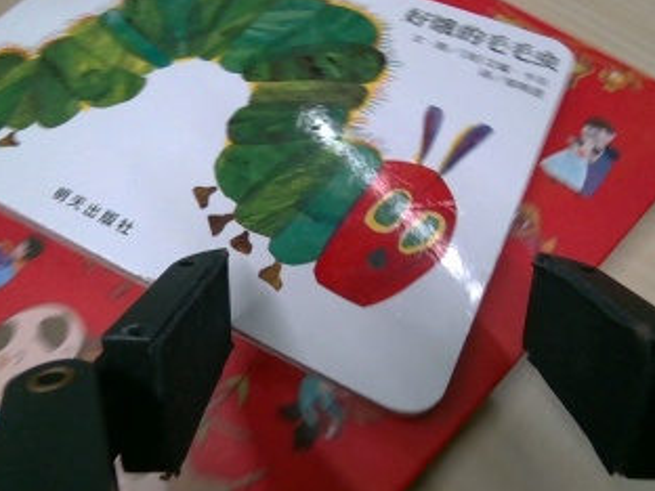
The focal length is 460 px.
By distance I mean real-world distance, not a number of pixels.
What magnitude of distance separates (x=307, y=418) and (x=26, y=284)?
0.279 feet

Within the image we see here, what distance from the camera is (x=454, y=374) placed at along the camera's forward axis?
10.4 centimetres

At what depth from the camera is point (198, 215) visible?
101 mm

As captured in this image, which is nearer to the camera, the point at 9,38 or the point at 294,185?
the point at 294,185

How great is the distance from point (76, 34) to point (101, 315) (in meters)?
0.095

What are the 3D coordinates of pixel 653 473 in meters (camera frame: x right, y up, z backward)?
(0.047, -0.033, -0.064)

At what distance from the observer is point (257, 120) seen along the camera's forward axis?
0.388 ft

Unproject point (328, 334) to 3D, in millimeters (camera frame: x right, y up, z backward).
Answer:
(0, -18, -90)

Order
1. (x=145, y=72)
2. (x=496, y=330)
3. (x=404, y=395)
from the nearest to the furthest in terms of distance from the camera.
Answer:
(x=404, y=395)
(x=496, y=330)
(x=145, y=72)

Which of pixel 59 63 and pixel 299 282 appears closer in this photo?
pixel 299 282

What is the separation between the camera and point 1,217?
13.5cm

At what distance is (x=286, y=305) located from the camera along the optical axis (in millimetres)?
93

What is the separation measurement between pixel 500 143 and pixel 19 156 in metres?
0.122

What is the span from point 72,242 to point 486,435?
0.108 metres

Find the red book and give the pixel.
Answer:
(614, 129)

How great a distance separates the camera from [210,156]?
0.363 ft

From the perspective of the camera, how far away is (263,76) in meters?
0.134

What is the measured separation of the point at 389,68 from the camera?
0.137 meters
